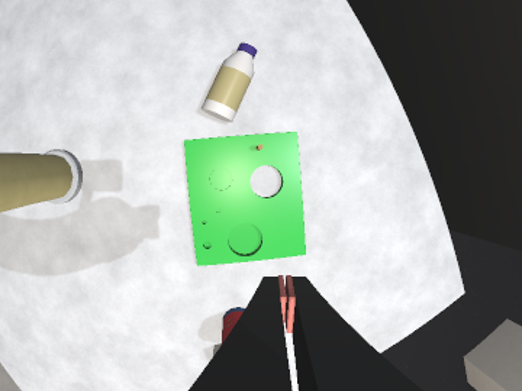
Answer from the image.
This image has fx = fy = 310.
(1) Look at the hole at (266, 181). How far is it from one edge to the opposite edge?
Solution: approximately 5.0 cm
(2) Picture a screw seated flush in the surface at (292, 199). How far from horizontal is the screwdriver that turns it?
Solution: approximately 90°
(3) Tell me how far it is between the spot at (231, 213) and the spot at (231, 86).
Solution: approximately 18.8 cm
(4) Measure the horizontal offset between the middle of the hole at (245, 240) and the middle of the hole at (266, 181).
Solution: approximately 9.5 cm
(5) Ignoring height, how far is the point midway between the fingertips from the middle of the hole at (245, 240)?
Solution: approximately 6.4 cm
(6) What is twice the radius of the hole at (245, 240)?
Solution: approximately 5.4 cm
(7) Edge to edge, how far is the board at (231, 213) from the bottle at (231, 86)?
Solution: approximately 2.0 cm
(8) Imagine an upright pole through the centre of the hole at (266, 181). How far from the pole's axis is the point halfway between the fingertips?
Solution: approximately 4.3 cm
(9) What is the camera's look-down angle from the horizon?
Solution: approximately 82°
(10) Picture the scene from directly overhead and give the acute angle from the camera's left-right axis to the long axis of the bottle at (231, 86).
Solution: approximately 67°
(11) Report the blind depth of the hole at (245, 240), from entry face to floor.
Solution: approximately 1.6 cm
